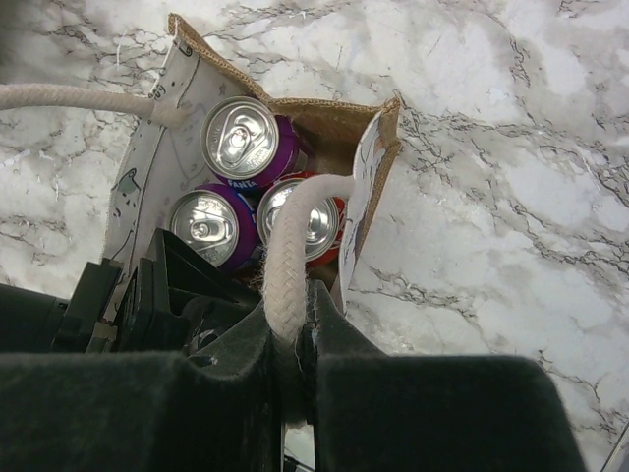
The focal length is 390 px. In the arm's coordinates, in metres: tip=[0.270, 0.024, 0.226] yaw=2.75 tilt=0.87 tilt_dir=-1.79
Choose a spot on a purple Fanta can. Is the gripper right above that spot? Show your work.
Purple Fanta can: at (252, 147)
Going straight down, the gripper lands at: (334, 261)
Offset right in the picture ≈ -0.052 m
Offset up in the picture ≈ 0.074 m
Picture right, in the arm's axes = (cos(yaw), sin(yaw)) = (cos(2.75), sin(2.75)) = (-0.924, 0.382)
Picture up, in the arm's axes = (-sin(yaw), cos(yaw)) = (-0.382, -0.924)
Move = offset right × picture right + offset up × picture up = -0.052 × (-0.924, 0.382) + 0.074 × (-0.382, -0.924) = (0.020, -0.088) m
Goal = tip + move = (0.270, 0.024) + (0.020, -0.088) = (0.290, -0.064) m
Distance to move = √(0.020² + (-0.088)²) = 0.090 m
Lined up (within 0.02 m)? 0.090 ≥ 0.02, so no
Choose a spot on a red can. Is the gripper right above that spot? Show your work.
Red can: at (326, 223)
Going straight down, the gripper lands at: (334, 261)
Offset right in the picture ≈ -0.003 m
Offset up in the picture ≈ 0.024 m
Picture right, in the arm's axes = (cos(yaw), sin(yaw)) = (cos(2.75), sin(2.75)) = (-0.924, 0.382)
Picture up, in the arm's axes = (-sin(yaw), cos(yaw)) = (-0.382, -0.924)
Move = offset right × picture right + offset up × picture up = -0.003 × (-0.924, 0.382) + 0.024 × (-0.382, -0.924) = (-0.006, -0.023) m
Goal = tip + move = (0.270, 0.024) + (-0.006, -0.023) = (0.264, 0.001) m
Distance to move = √((-0.006)² + (-0.023)²) = 0.024 m
Lined up (within 0.02 m)? 0.024 ≥ 0.02, so no
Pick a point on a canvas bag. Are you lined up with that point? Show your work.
Canvas bag: at (203, 74)
Going straight down, the gripper lands at: (334, 261)
Offset right in the picture ≈ -0.076 m
Offset up in the picture ≈ 0.115 m
Picture right, in the arm's axes = (cos(yaw), sin(yaw)) = (cos(2.75), sin(2.75)) = (-0.924, 0.382)
Picture up, in the arm's axes = (-sin(yaw), cos(yaw)) = (-0.382, -0.924)
Move = offset right × picture right + offset up × picture up = -0.076 × (-0.924, 0.382) + 0.115 × (-0.382, -0.924) = (0.026, -0.135) m
Goal = tip + move = (0.270, 0.024) + (0.026, -0.135) = (0.296, -0.111) m
Distance to move = √(0.026² + (-0.135)²) = 0.137 m
Lined up (within 0.02 m)? 0.137 ≥ 0.02, so no
